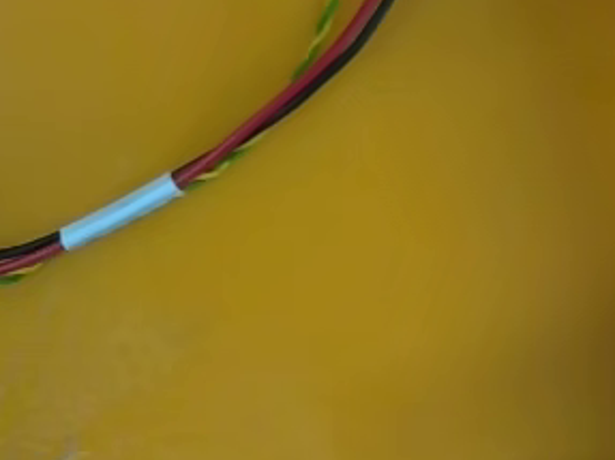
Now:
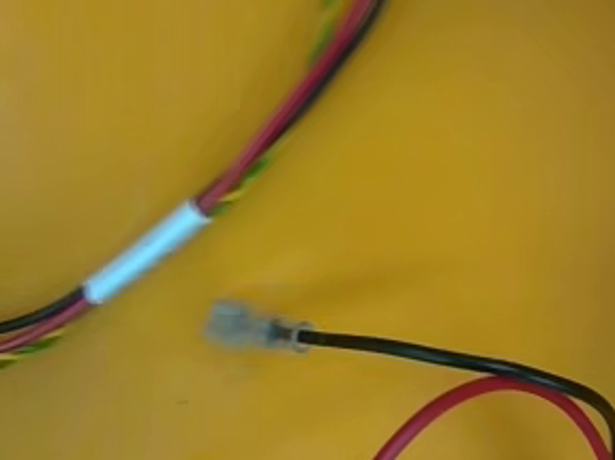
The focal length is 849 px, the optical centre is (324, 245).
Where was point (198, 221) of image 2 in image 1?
[172, 192]
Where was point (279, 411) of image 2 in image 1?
[209, 373]
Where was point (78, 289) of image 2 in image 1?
[53, 234]
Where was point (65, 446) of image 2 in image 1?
[8, 375]
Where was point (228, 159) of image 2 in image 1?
[208, 144]
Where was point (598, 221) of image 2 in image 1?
[507, 252]
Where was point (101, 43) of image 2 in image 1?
[118, 25]
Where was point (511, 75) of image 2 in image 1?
[457, 118]
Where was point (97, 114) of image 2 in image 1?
[101, 84]
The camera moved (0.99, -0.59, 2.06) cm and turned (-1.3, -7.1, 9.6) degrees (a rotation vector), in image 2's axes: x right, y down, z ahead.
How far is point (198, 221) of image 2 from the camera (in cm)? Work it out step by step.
Same point in image 1: (172, 192)
Lens distortion: small
Corrected for the turn = (172, 192) rotated by (1.3, 7.1, -9.6) degrees = (270, 191)
Parallax in x = 270 - 198 = 72 px
Pixels from centre = 270 - 324 = -54 px
Depth = (focal length · move right - pixels from centre · move ahead) / parallax = (849 · 0.99 - (-54) · 2.06) / 72 = (840.51 - (-111.24)) / 72 = 951.75 / 72 = 13.2 cm
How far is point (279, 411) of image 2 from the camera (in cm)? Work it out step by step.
Same point in image 1: (209, 373)
Lens distortion: small
Corrected for the turn = (209, 373) rotated by (1.3, 7.1, -9.6) degrees = (336, 361)
Parallax in x = 336 - 279 = 57 px
Pixels from centre = 336 - 324 = 12 px
Depth = (focal length · move right - pixels from centre · move ahead) / parallax = (849 · 0.99 - 12 · 2.06) / 57 = (840.51 - 24.72) / 57 = 815.79 / 57 = 14.3 cm
